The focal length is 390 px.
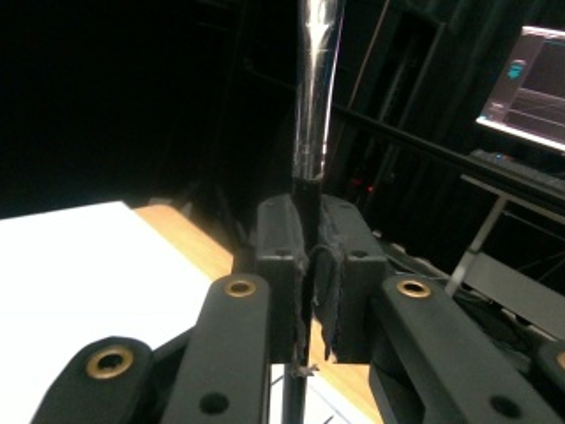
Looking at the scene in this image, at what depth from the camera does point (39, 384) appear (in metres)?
0.330

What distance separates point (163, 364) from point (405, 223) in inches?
91.61

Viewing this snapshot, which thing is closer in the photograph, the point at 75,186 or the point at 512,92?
the point at 75,186

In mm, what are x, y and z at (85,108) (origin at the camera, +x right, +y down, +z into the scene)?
(-590, -310, 1120)

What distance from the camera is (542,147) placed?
4.509 feet

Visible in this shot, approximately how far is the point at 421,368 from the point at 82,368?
49mm

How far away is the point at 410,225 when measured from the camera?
225.3 centimetres

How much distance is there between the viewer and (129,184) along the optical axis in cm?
139.1

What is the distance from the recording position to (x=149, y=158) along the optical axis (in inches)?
55.86

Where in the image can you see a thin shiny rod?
(315, 87)

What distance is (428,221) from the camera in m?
2.185

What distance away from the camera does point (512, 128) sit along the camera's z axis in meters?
1.423

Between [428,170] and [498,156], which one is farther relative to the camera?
[428,170]

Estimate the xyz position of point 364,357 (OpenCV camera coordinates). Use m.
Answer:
(0.017, 0.030, 0.081)

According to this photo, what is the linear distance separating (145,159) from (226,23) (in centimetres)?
57.8

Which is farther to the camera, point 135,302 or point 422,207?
point 422,207

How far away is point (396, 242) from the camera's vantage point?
2.330 m

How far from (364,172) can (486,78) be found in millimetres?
721
